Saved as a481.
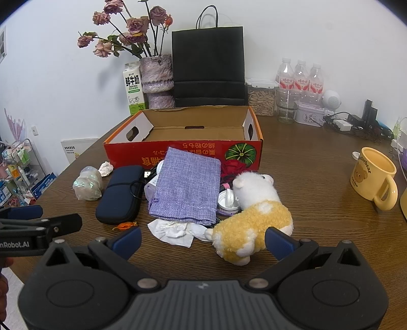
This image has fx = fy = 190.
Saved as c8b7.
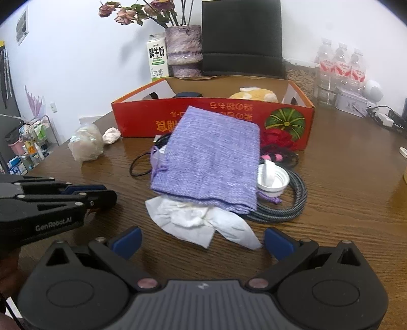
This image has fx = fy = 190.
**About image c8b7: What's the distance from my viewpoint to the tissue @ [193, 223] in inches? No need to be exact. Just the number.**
6

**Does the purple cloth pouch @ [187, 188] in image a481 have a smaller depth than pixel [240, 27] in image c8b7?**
yes

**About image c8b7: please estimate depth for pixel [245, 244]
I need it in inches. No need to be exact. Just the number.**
6

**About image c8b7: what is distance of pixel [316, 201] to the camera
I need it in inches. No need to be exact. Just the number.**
7

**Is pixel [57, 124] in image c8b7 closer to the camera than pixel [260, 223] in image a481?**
no

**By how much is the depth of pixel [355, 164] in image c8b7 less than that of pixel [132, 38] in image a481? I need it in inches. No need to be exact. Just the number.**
8

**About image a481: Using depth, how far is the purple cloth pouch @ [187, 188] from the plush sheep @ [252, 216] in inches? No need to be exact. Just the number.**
4

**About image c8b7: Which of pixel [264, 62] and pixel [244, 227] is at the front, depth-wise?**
pixel [244, 227]

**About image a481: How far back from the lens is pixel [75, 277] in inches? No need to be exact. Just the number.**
2

